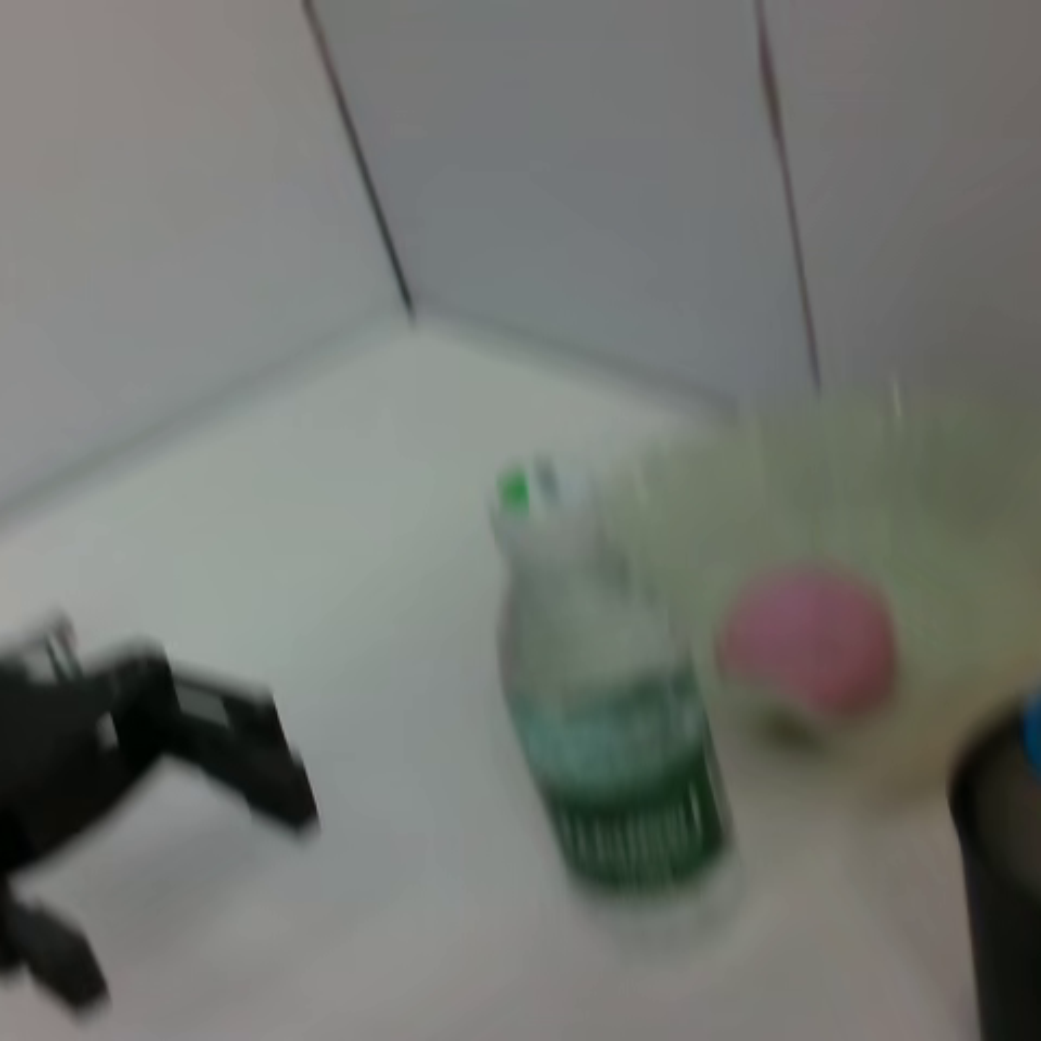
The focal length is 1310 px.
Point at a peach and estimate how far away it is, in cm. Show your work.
Pixel: (803, 634)
Edge pixels: (738, 601), (895, 676)
Span in the image = √((895 − 738)² + (676 − 601)²) = 174 px
Physical span ≈ 6.3 cm
Distance from the camera = focal length × physical span / span in the image = 1310 × 6.3 / 174 = 47.4 cm
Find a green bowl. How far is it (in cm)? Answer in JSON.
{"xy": [909, 499], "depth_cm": 57.2}
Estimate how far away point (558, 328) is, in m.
0.816
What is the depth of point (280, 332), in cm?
93.9
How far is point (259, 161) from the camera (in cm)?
88.5
